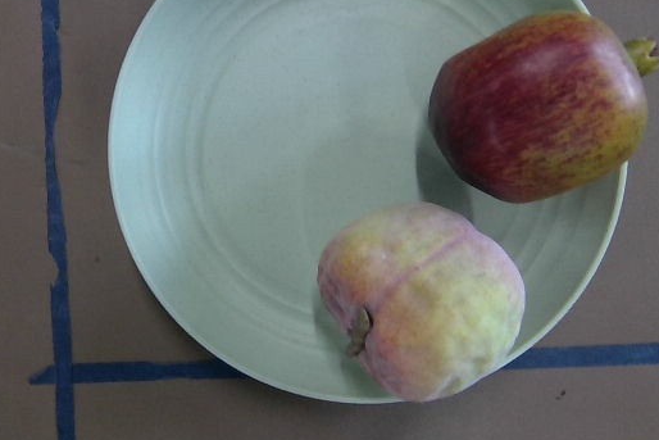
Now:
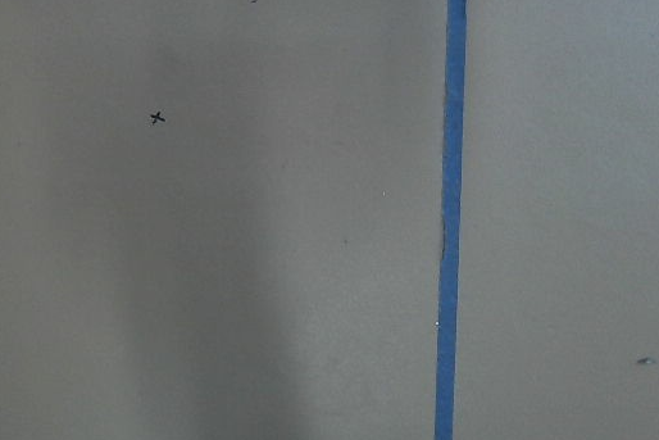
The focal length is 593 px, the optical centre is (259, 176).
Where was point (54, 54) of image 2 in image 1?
out of view
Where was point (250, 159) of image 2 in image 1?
out of view
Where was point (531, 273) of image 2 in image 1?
out of view
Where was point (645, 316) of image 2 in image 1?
out of view
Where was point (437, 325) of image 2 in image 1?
out of view
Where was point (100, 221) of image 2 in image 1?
out of view
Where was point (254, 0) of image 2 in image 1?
out of view
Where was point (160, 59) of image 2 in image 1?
out of view
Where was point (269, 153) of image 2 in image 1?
out of view
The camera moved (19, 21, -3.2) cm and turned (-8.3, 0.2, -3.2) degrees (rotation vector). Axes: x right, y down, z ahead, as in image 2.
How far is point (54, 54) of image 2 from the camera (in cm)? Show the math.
Match in image 1: out of view, so can't triangulate
Estimated depth ≈ 34.3 cm
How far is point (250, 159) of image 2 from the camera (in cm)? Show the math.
Match in image 1: out of view, so can't triangulate
Estimated depth ≈ 34.0 cm
